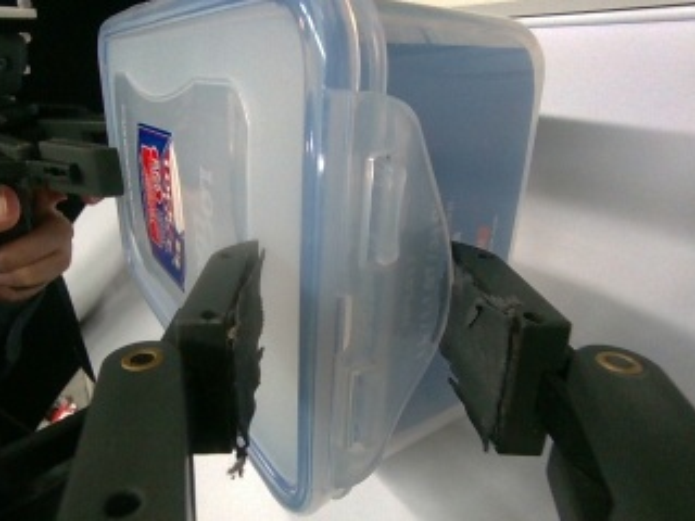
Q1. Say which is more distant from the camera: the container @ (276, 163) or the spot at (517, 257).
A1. The spot at (517, 257)

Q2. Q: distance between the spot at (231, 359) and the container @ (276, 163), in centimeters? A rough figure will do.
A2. 4cm

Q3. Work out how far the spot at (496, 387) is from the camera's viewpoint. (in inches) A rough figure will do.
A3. 3in

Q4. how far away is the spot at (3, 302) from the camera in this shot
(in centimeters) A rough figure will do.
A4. 29cm

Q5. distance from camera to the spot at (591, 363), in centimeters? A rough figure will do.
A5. 7cm

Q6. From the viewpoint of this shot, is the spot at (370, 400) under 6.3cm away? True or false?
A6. False

